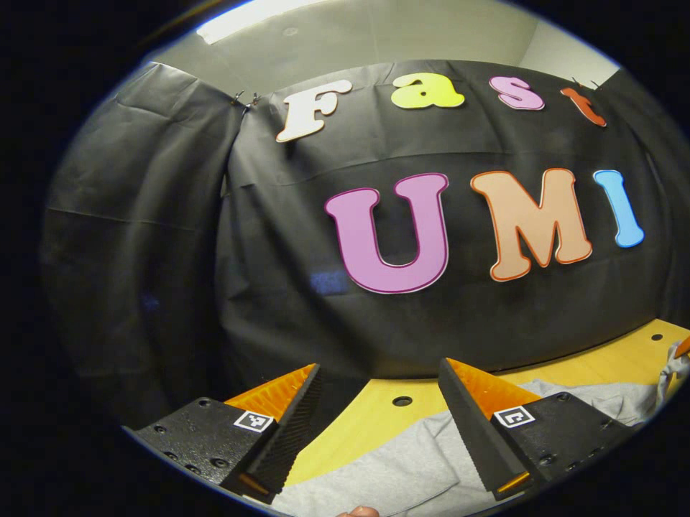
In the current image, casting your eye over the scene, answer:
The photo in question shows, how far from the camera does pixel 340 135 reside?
666 millimetres

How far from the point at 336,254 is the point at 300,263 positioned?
0.359 feet

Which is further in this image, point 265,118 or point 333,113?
point 265,118

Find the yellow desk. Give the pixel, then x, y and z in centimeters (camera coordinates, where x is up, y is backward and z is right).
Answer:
(365, 424), at (-43.5, -39.9, 2.9)

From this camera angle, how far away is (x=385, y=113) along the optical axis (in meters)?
0.63

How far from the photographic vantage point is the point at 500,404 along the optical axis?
65 mm

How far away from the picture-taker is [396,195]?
58.0cm

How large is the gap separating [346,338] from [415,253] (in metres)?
0.34

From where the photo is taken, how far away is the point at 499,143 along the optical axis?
49.2cm

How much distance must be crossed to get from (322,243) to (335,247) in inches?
1.57

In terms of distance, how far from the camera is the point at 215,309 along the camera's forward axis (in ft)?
2.13

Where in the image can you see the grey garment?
(393, 474)

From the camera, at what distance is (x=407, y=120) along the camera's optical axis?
59.8 cm

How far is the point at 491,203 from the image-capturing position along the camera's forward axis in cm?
48.0

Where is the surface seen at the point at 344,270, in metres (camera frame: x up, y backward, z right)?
(-0.037, -0.626, -0.001)

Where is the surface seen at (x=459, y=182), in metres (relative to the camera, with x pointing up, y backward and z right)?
(0.231, -0.521, 0.295)

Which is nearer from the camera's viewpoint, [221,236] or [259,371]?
[259,371]

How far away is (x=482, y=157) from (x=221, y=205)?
2.856 ft
